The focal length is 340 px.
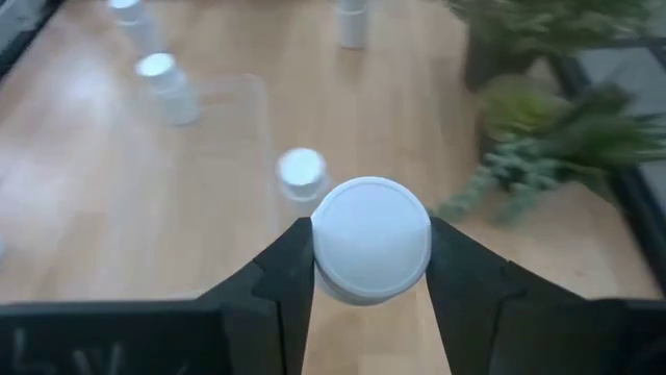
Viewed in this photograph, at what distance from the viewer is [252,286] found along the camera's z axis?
6.5 centimetres

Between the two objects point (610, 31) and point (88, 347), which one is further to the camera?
point (610, 31)

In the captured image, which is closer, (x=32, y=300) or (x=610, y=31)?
(x=610, y=31)

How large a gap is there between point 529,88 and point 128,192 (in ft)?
1.276

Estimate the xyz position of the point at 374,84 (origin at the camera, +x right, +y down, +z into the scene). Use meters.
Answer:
(0.050, -0.126, 0.412)

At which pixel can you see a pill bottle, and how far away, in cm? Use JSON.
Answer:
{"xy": [372, 240], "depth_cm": 9.5}

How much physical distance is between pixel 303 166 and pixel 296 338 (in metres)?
0.194

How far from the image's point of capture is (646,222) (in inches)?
11.12

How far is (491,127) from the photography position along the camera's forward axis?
28.8cm

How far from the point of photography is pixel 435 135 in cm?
36.4

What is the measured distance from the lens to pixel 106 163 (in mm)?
366

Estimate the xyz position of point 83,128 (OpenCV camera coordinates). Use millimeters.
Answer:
(-294, -71, 396)

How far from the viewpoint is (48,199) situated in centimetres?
34.4

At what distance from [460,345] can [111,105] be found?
47.4cm

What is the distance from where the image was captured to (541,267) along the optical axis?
0.283 m

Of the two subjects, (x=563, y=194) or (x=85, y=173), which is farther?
(x=85, y=173)

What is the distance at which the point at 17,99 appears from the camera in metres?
0.430

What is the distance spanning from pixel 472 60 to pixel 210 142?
30.1 cm
